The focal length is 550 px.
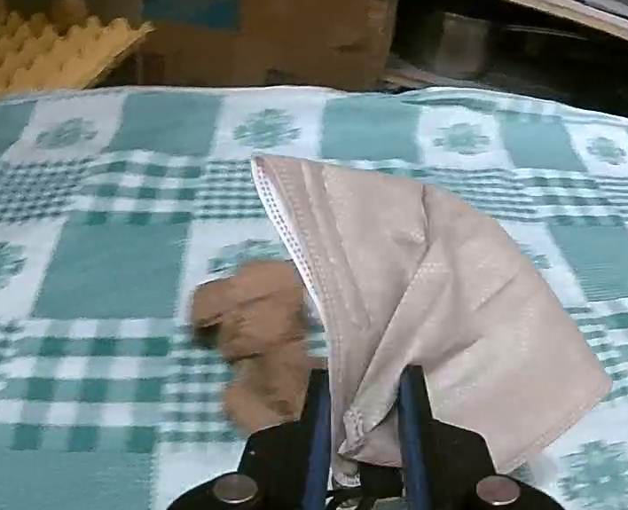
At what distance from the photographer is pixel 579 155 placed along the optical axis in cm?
45.4

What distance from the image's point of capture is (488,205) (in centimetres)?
37.3

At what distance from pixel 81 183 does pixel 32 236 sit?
0.058 meters

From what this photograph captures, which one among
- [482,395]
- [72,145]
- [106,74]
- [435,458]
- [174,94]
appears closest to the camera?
[435,458]

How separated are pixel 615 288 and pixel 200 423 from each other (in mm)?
266

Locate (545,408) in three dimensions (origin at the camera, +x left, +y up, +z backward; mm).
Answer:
(-61, -41, -133)

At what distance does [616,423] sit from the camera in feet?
0.781

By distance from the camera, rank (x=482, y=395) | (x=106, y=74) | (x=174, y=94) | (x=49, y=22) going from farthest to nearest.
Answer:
(x=49, y=22)
(x=106, y=74)
(x=174, y=94)
(x=482, y=395)

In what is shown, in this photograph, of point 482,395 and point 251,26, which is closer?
point 482,395

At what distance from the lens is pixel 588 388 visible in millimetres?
136

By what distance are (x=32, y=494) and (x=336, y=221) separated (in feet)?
0.552

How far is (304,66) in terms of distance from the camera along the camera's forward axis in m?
0.733

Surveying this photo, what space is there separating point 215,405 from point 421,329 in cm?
13.5

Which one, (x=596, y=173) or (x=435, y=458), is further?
(x=596, y=173)

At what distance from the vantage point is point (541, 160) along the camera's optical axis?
0.439 meters

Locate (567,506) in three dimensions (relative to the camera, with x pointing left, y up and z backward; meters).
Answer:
(-0.109, -0.112, -0.204)

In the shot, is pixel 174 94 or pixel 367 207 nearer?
pixel 367 207

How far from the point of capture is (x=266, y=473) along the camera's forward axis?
0.277 feet

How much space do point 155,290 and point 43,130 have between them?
20.4 cm

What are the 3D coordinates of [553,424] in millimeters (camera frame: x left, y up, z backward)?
(-64, -46, -133)

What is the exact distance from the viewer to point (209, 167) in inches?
14.71

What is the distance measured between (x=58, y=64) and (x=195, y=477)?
1.889ft

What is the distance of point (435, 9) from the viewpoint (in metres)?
0.858
